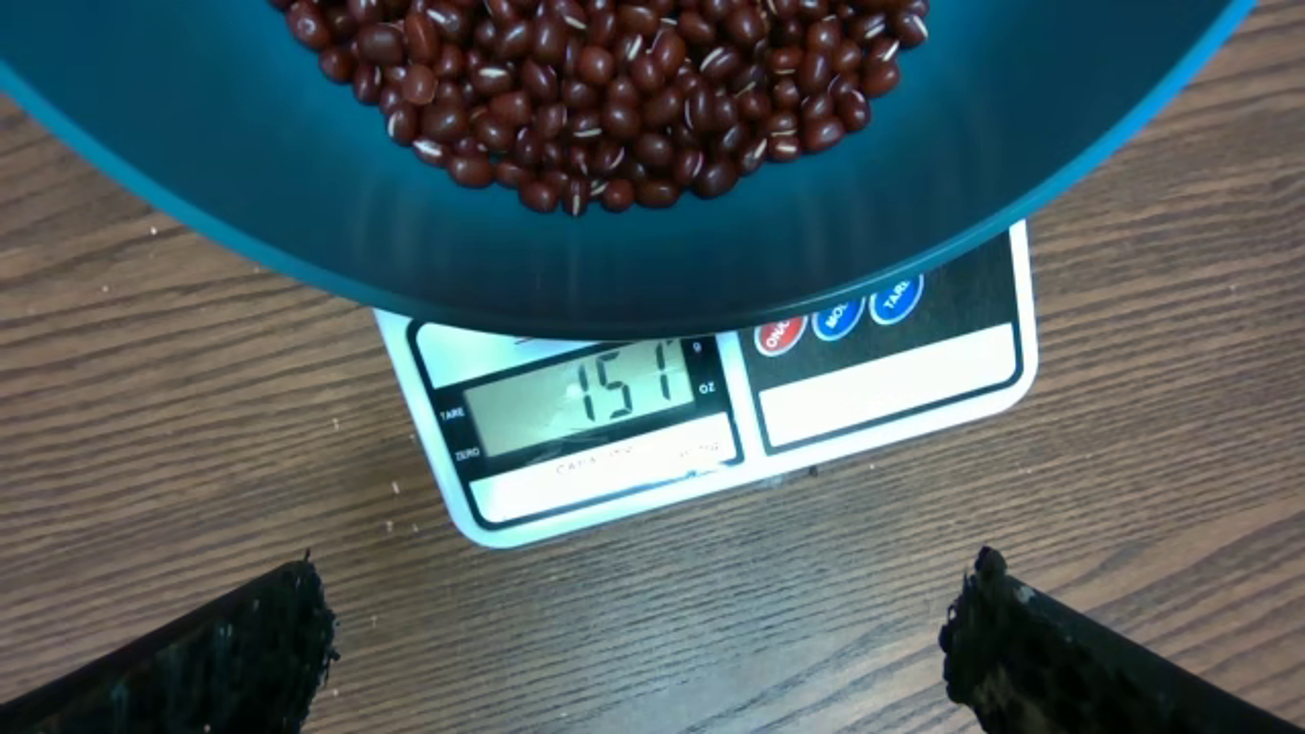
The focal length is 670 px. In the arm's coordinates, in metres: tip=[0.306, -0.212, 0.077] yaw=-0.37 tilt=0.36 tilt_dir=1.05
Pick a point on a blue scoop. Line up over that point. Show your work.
Blue scoop: at (178, 88)
Spot straight below the gripper: (634, 477)
Gap right in the image ≈ -0.062 m
Gap up in the image ≈ 0.070 m
Image right, in the arm's axes = (cos(yaw), sin(yaw)) = (cos(-0.37), sin(-0.37)) = (0.932, -0.362)
Image up, in the arm's axes = (-sin(yaw), cos(yaw)) = (0.362, 0.932)
Move = gap right * image right + gap up * image up = -0.062 * (0.932, -0.362) + 0.070 * (0.362, 0.932) = (-0.032, 0.088) m
Target = tip + move = (0.306, -0.212) + (-0.032, 0.088) = (0.274, -0.124) m
Length of the move = sqrt((-0.032)^2 + 0.088^2) = 0.094 m
Lined up already (within 0.02 m)? 0.094 >= 0.02, so no
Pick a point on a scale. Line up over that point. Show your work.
Scale: at (582, 431)
Spot straight below the gripper: (634, 477)
Gap right in the image ≈ -0.012 m
Gap up in the image ≈ 0.012 m
Image right, in the arm's axes = (cos(yaw), sin(yaw)) = (cos(-0.37), sin(-0.37)) = (0.932, -0.362)
Image up, in the arm's axes = (-sin(yaw), cos(yaw)) = (0.362, 0.932)
Move = gap right * image right + gap up * image up = -0.012 * (0.932, -0.362) + 0.012 * (0.362, 0.932) = (-0.007, 0.016) m
Target = tip + move = (0.306, -0.212) + (-0.007, 0.016) = (0.299, -0.196) m
Length of the move = sqrt((-0.007)^2 + 0.016^2) = 0.017 m
Lined up already (within 0.02 m)? 0.017 < 0.02, so yes
